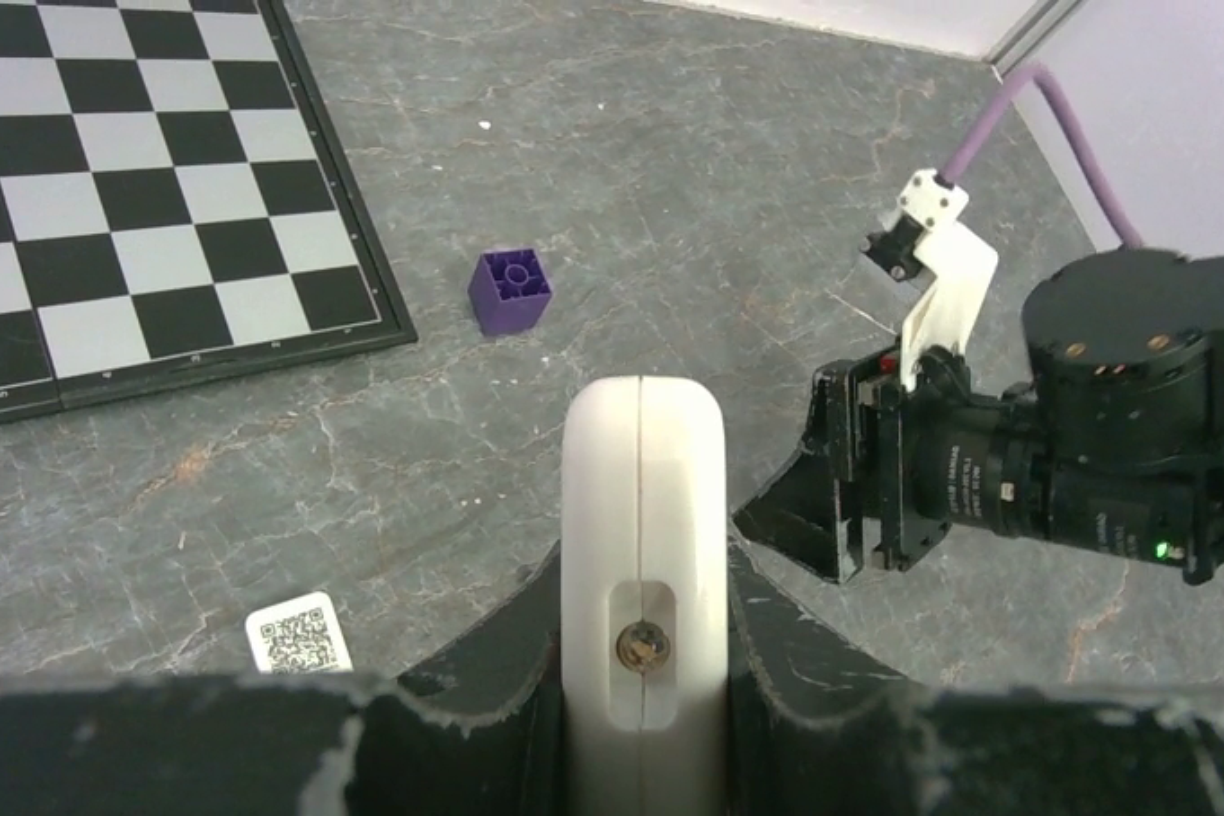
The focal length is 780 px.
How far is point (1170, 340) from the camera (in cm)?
22.9
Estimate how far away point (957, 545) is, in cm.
54.8
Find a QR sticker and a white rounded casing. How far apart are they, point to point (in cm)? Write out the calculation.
QR sticker: pixel (293, 628), depth ≈ 33.3 cm
White rounded casing: pixel (642, 450), depth ≈ 8.0 cm
Offset across the image ≈ 17.7 cm
Depth offset = 33.3 - 8.0 = 25.3 cm
Total distance = √(offset across the image² + depth offset²) = √(17.7² + 25.3²) = 30.9 cm
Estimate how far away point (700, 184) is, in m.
0.587
